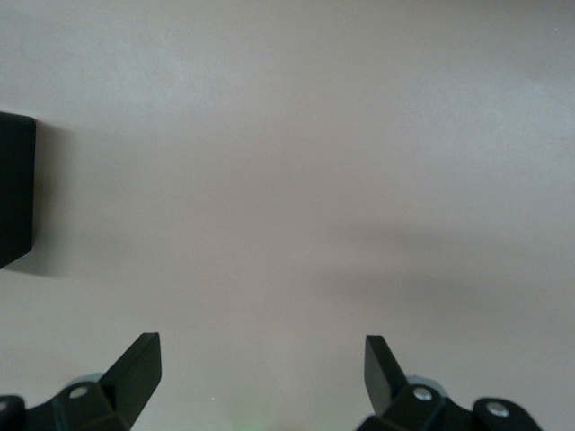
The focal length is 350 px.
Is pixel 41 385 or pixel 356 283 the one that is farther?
pixel 41 385

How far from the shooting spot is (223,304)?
592 mm

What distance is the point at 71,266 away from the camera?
1.901 feet

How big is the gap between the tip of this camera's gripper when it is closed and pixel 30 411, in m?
0.09

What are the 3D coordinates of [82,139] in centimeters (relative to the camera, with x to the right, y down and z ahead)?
(-32.1, -12.0, 53.3)

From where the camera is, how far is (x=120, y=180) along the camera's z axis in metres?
0.55

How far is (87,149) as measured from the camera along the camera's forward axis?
53.7 cm

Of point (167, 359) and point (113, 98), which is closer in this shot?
point (113, 98)

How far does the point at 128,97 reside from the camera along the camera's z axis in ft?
1.70

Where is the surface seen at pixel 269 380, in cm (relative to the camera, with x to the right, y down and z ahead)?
(-3.6, 29.5, 62.4)

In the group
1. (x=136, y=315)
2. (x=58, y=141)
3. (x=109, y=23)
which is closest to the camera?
(x=109, y=23)

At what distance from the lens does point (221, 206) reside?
55.5cm

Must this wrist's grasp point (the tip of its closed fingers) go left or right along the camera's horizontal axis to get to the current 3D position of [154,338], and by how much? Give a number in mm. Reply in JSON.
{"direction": "left", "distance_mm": 47}

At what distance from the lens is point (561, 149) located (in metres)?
0.53

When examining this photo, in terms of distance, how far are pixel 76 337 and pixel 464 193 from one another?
702 millimetres

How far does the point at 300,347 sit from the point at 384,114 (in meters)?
0.41

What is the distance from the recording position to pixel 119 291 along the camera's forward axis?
1.931 feet

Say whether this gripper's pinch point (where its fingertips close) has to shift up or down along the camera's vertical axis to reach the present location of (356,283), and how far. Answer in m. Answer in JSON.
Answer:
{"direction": "down", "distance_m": 0.051}

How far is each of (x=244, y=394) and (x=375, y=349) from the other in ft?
1.90

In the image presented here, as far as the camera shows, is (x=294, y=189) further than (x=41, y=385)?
No

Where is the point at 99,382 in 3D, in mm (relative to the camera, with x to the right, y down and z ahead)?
(-62, 54, 111)

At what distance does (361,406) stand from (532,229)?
427 millimetres

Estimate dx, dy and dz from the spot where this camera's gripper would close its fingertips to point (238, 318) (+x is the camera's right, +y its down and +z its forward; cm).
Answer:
(-7.7, 11.5, 43.4)

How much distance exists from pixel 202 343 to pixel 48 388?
30.4cm

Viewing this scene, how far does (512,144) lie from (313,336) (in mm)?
446

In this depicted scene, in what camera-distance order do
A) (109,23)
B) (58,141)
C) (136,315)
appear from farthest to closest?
1. (136,315)
2. (58,141)
3. (109,23)

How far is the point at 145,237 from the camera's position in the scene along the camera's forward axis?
0.57 meters
